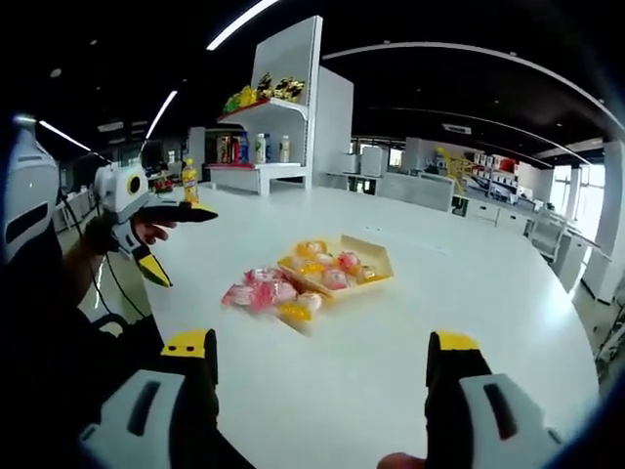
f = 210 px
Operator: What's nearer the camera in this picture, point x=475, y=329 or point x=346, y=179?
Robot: Point x=475, y=329.
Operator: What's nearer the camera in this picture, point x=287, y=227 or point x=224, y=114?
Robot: Point x=287, y=227.
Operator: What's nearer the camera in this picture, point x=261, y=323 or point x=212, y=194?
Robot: Point x=261, y=323.
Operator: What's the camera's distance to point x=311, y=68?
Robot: 98.7 centimeters.
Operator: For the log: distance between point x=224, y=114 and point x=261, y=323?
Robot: 149.5 centimeters.
